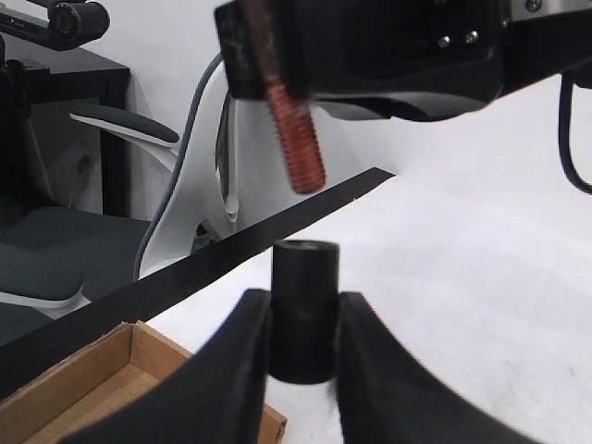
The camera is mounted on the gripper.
Is the sleeve seen at (304, 272) nearer to the camera than the point at (248, 123), or the other way round? Tell me briefly.
Answer: That's the sleeve seen at (304, 272).
Please give distance of the sleeve seen at (304, 272) from the point at (418, 33). (Unit: centimeters) Tell me briefly.
Answer: Just about 6.7cm.
I wonder if the point at (382, 325) is further away from the camera than the point at (120, 203).
Answer: no
Give me the range from the camera to the point at (337, 88). (Unit: centimeters) Tell me briefly.
Answer: Looks like 10.4cm.
What's the depth to the point at (418, 33) (centimeters)? Tell me briefly.
Answer: It's 11.7cm away.
Where along the depth axis is the point at (186, 137), counting from the camera (centimeters)? Tell me briefly.
Answer: Its depth is about 56.3cm.
Depth to the point at (487, 338), please. (Unit: centimeters) Tell me briefly.
Answer: Close to 46.8cm.
